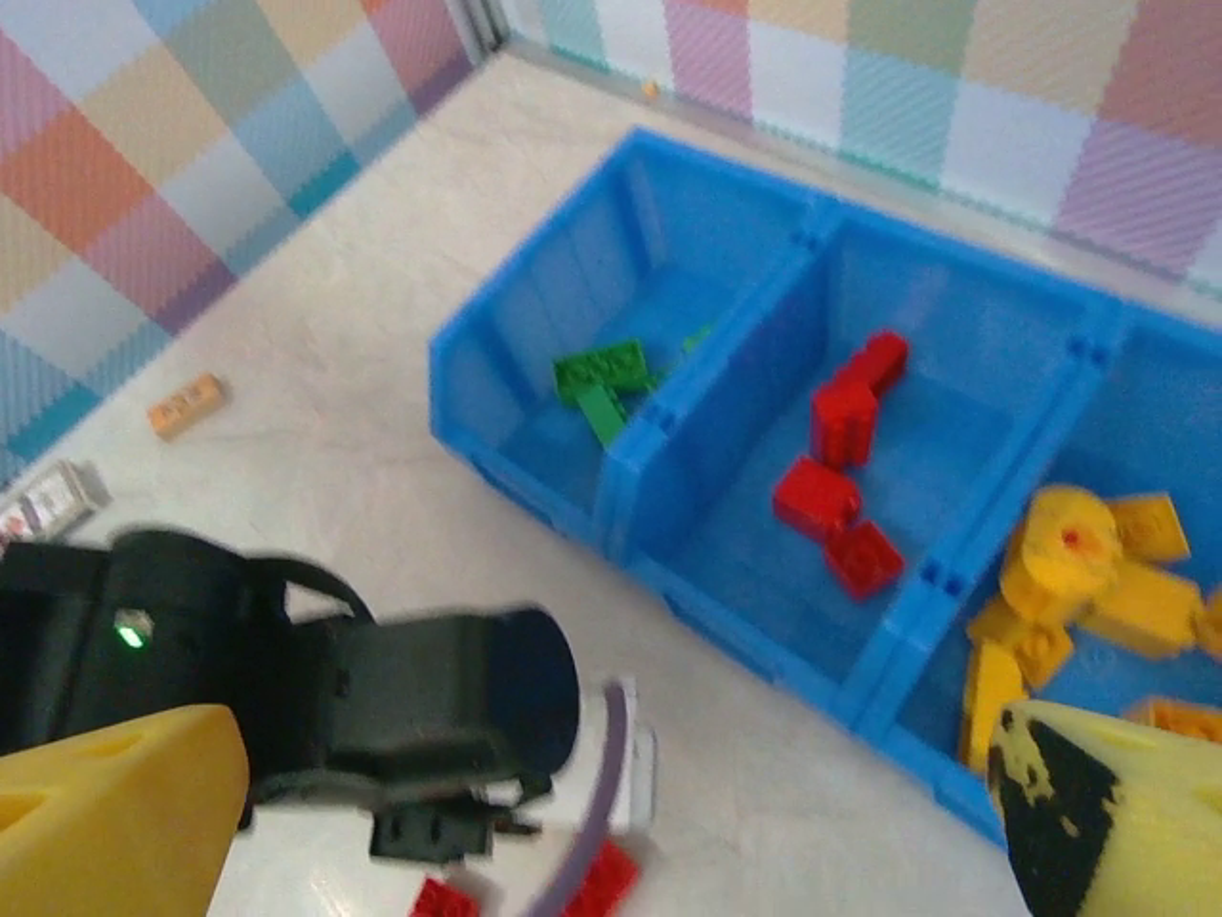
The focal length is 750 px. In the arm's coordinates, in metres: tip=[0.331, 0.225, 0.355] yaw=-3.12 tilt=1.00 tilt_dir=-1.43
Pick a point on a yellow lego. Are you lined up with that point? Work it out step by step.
Yellow lego: pixel (1148, 616)
Where the gripper would land if lowered straight down: (737, 864)
Gap right in the image: about 0.208 m
Gap up in the image: about 0.101 m
Image right, in the arm's axes = (cos(yaw), sin(yaw)) = (cos(-3.12), sin(-3.12)) = (-1.000, -0.022)
Image up, in the arm's axes = (-sin(yaw), cos(yaw)) = (0.022, -1.000)
Move = gap right * image right + gap up * image up = 0.208 * (-1.000, -0.022) + 0.101 * (0.022, -1.000) = (-0.206, -0.106) m
New position = tip + move = (0.331, 0.225) + (-0.206, -0.106) = (0.125, 0.119) m
Length of the move = sqrt((-0.206)^2 + (-0.106)^2) = 0.232 m
Lined up (within 0.02 m)? 0.232 >= 0.02, so no
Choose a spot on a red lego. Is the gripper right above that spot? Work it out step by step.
Red lego: pixel (863, 558)
Where the gripper would land if lowered straight down: (737, 864)
Gap right in the image: about 0.084 m
Gap up in the image: about 0.148 m
Image right, in the arm's axes = (cos(yaw), sin(yaw)) = (cos(-3.12), sin(-3.12)) = (-1.000, -0.022)
Image up, in the arm's axes = (-sin(yaw), cos(yaw)) = (0.022, -1.000)
Move = gap right * image right + gap up * image up = 0.084 * (-1.000, -0.022) + 0.148 * (0.022, -1.000) = (-0.081, -0.150) m
New position = tip + move = (0.331, 0.225) + (-0.081, -0.150) = (0.250, 0.075) m
Length of the move = sqrt((-0.081)^2 + (-0.150)^2) = 0.170 m
Lined up (within 0.02 m)? 0.170 >= 0.02, so no
